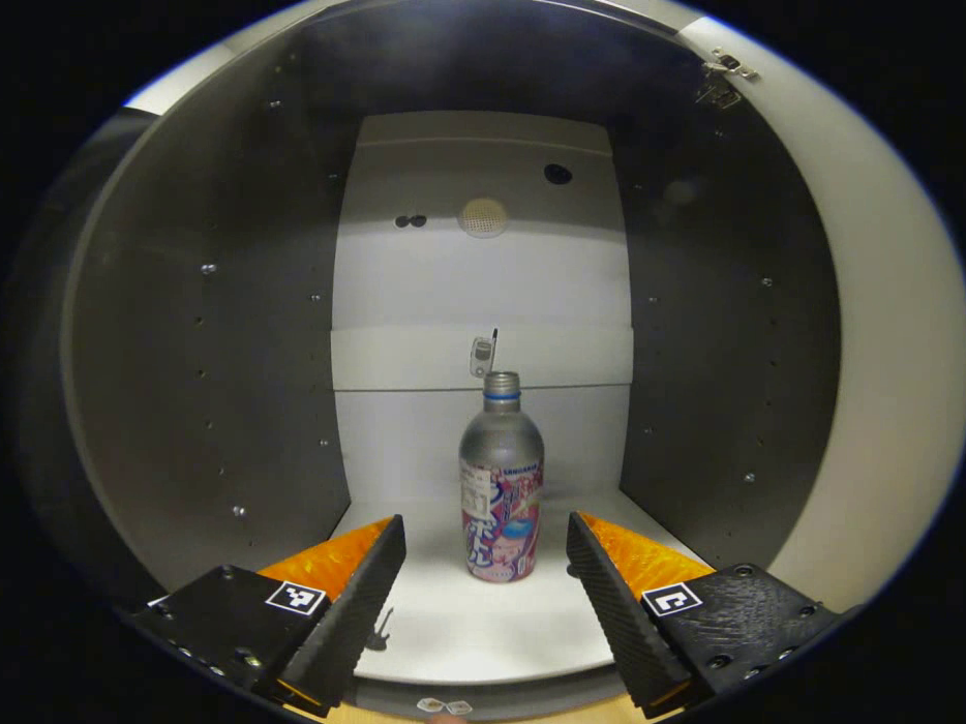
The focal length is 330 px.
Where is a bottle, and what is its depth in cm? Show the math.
Location: (502, 485)
Edge pixels: (459, 476), (543, 476)
Size in pixels = 543 - 459 = 84 px
Physical size ~ 5.6 cm
Depth = focal length * physical size / size in pixels = 330 * 5.6 / 84 = 22.0 cm
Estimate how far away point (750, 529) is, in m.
0.15
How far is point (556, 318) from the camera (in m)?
0.35
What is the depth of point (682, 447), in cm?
25.9
